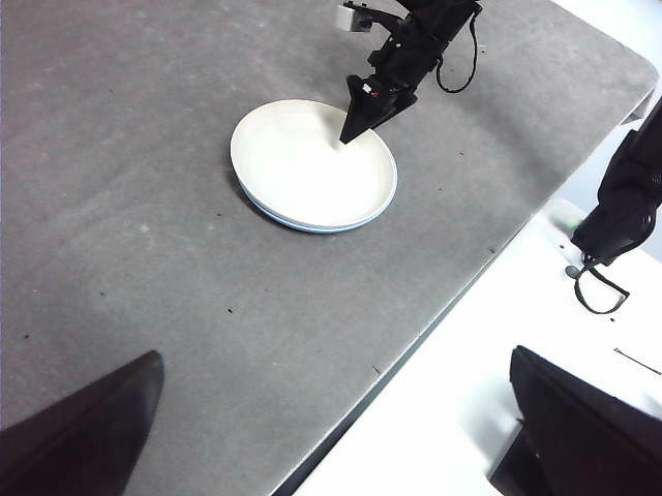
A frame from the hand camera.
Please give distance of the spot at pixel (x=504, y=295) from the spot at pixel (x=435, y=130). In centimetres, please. Just about 26.9 cm.
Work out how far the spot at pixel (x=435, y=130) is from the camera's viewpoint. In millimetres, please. Maybe 680 mm.
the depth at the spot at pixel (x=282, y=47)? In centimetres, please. Its depth is about 72.4 cm.
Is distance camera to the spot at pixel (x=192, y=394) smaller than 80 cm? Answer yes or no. Yes
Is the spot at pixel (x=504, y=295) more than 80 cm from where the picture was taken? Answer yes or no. No
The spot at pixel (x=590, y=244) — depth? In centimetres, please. Looks like 57.5 cm.
